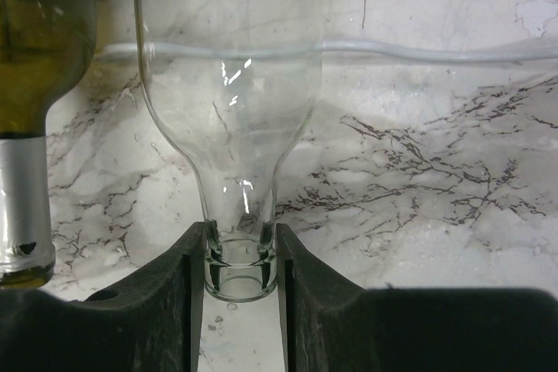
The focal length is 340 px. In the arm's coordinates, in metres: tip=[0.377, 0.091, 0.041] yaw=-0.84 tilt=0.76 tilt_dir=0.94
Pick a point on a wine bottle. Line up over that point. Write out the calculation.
Wine bottle: pixel (11, 46)
Going straight down, the gripper lands at: (244, 230)
Gap right in the picture: about -0.075 m
Gap up in the picture: about 0.074 m
Picture right, in the arm's axes = (cos(yaw), sin(yaw)) = (cos(-0.84), sin(-0.84)) = (0.667, -0.745)
Picture up, in the arm's axes = (-sin(yaw), cos(yaw)) = (0.745, 0.667)
Move = gap right * picture right + gap up * picture up = -0.075 * (0.667, -0.745) + 0.074 * (0.745, 0.667) = (0.005, 0.105) m
New position = tip + move = (0.377, 0.091) + (0.005, 0.105) = (0.382, 0.196) m
Distance to move = sqrt(0.005^2 + 0.105^2) = 0.105 m
Lined up already (within 0.02 m)? 0.105 >= 0.02, so no
